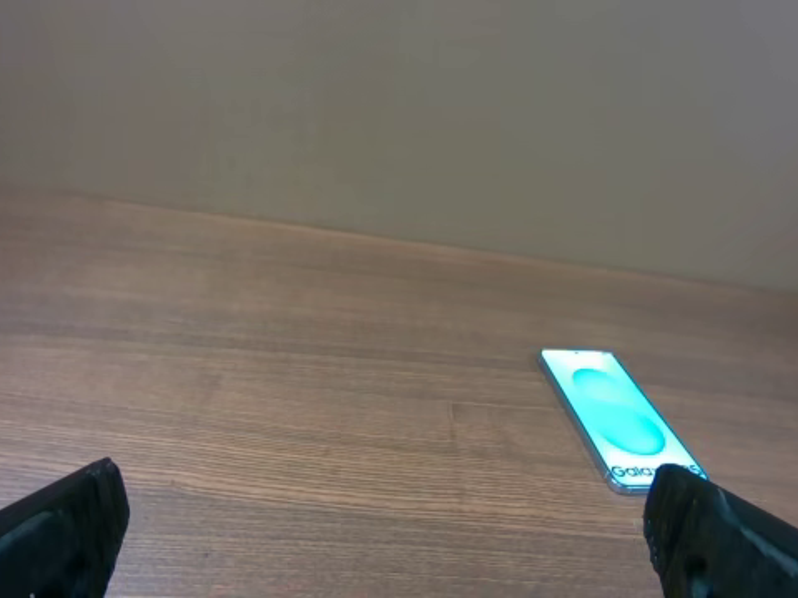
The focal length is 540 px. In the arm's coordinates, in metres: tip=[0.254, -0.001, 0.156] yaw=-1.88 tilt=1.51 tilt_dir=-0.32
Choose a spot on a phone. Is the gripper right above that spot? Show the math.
Phone: at (632, 441)
Going straight down, the gripper lands: below the picture
Error right in the picture ≈ 0.192 m
Error up in the picture ≈ 0.209 m
Picture right, in the arm's axes = (cos(yaw), sin(yaw)) = (cos(-1.88), sin(-1.88)) = (-0.304, -0.953)
Picture up, in the arm's axes = (-sin(yaw), cos(yaw)) = (0.953, -0.304)
Move = error right × picture right + error up × picture up = 0.192 × (-0.304, -0.953) + 0.209 × (0.953, -0.304) = (0.141, -0.247) m
New position = tip + move = (0.254, -0.001) + (0.141, -0.247) = (0.395, -0.248) m
Distance to move = √(0.141² + (-0.247)²) = 0.284 m
Lined up (within 0.02 m)? 0.284 ≥ 0.02, so no
